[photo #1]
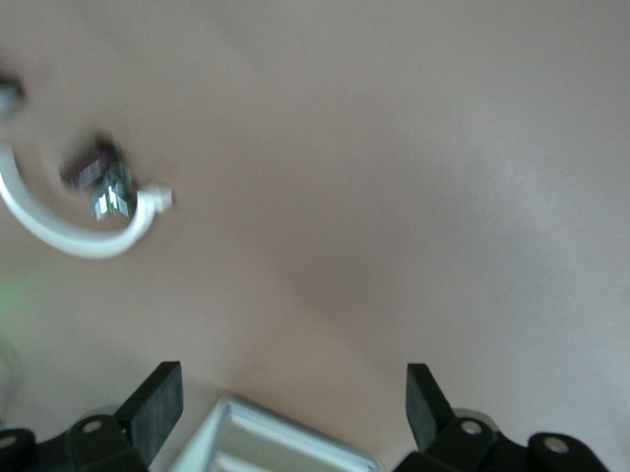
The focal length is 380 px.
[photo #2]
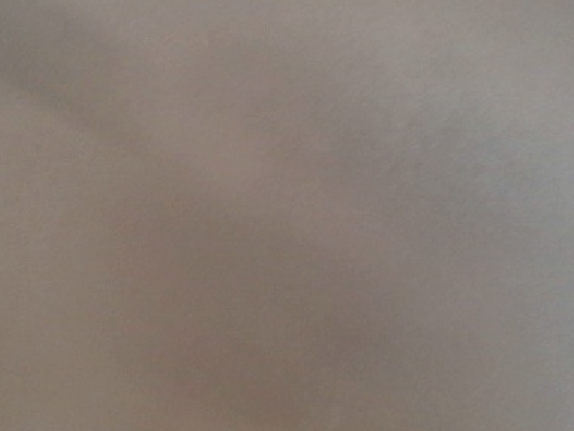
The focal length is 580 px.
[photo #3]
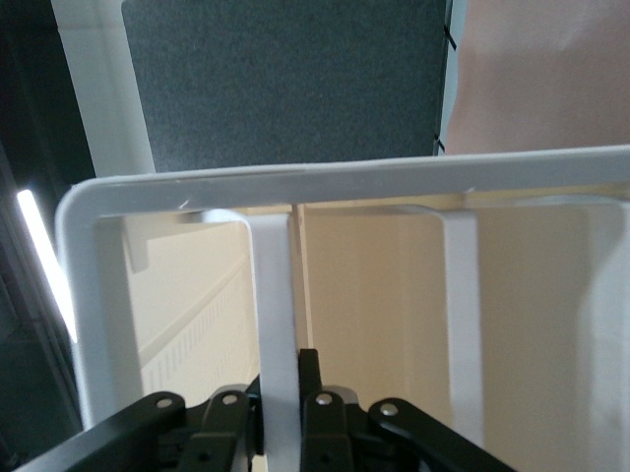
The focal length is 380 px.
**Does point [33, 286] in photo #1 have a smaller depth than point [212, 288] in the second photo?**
no

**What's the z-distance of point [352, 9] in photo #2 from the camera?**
roughly 30.0 centimetres

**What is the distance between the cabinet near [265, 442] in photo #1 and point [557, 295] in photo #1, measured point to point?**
roughly 46.1 centimetres

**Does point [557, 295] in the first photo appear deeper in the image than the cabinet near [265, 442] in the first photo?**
no

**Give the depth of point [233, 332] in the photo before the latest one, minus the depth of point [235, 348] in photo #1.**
-15.4 centimetres

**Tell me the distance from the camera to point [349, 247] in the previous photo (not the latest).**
roughly 35.0 centimetres

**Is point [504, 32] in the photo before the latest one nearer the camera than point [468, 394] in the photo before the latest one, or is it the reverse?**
point [504, 32] in the photo before the latest one

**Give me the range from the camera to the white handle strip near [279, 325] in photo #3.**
roughly 12.4 centimetres

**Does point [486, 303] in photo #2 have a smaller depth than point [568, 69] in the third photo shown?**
no

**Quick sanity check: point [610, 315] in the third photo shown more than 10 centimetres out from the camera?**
yes

